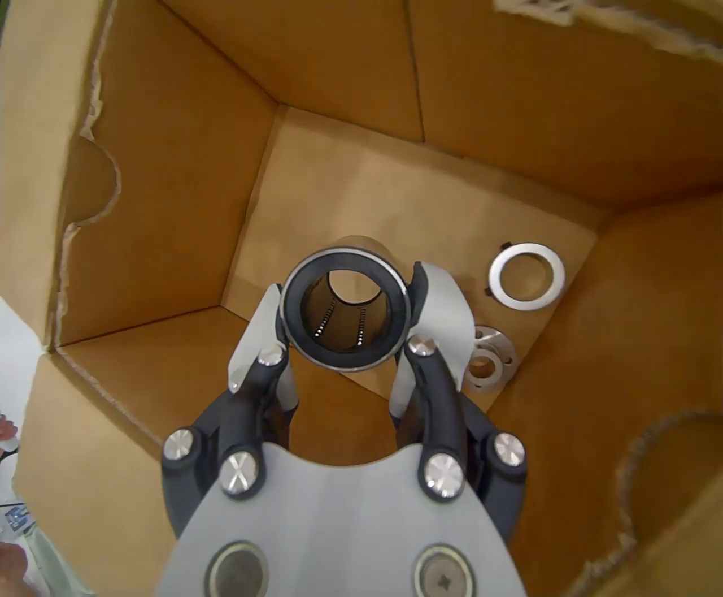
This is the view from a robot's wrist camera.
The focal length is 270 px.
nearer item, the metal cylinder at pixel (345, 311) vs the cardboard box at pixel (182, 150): The metal cylinder.
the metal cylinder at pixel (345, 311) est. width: 2.0 inches.
